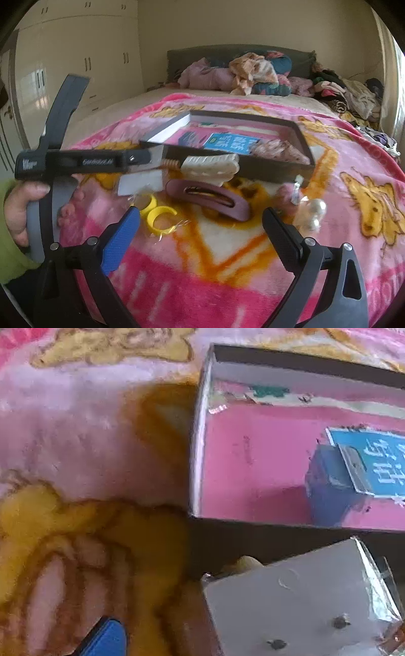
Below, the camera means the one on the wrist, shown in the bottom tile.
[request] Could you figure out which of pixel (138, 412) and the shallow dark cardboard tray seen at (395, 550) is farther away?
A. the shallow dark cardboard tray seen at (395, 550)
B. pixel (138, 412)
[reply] B
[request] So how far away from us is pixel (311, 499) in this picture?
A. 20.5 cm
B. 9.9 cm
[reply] A
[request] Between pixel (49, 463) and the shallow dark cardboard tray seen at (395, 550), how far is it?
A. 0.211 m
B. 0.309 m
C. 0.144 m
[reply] A
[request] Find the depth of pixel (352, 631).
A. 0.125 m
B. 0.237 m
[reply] A
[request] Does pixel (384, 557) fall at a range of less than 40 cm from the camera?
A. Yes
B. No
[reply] A
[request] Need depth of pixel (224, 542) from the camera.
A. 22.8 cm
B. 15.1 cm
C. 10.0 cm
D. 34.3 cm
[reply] B
